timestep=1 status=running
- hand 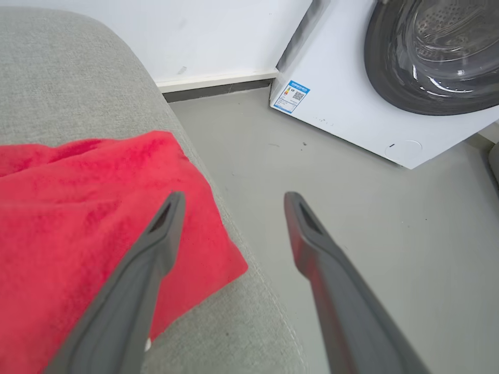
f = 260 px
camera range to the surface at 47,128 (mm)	182
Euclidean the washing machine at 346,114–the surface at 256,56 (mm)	322
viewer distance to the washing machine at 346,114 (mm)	802
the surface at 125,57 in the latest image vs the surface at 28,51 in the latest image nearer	surface at 28,51 in the latest image
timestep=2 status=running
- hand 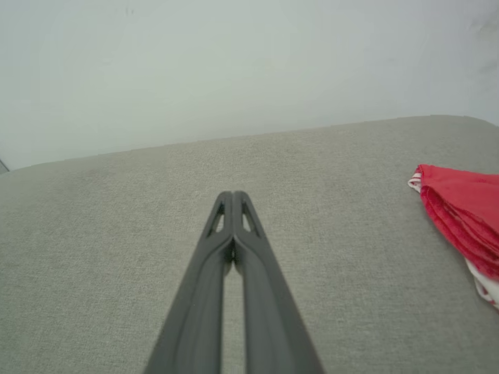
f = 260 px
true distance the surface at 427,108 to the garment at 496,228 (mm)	520
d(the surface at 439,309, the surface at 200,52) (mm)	601
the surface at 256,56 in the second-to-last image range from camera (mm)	745
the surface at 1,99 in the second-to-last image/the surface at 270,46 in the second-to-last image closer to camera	surface at 1,99 in the second-to-last image
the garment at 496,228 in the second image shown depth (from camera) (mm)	206
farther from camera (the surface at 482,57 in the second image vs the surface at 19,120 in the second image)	surface at 19,120 in the second image
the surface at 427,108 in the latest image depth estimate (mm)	620
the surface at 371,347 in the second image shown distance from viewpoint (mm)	197
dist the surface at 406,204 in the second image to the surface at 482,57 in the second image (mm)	502
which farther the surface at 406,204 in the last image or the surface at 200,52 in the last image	surface at 200,52 in the last image
